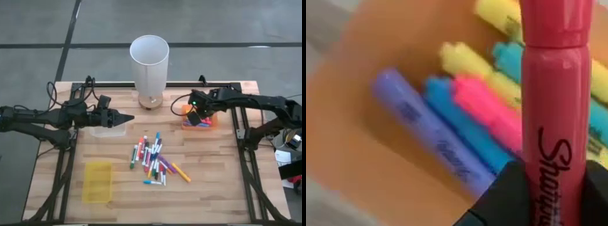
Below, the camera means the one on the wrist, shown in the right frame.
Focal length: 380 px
The distance between the lens and the spot at pixel (518, 60) is 20.5 cm.
The pink marker at (552, 63) lies at roughly 8.8 cm from the camera.
Of the spot at pixel (513, 176) and the orange tray at (352, 86), the shallower in depth is the spot at pixel (513, 176).
In this photo, of the spot at pixel (578, 45) and the spot at pixel (593, 34), the one closer to the camera is the spot at pixel (578, 45).
The range from the camera to the spot at pixel (368, 205) is 23.3 cm.
The z-distance from the camera to the spot at pixel (483, 14) is 21.0 cm.
The spot at pixel (548, 147) lies at roughly 9.0 cm from the camera.
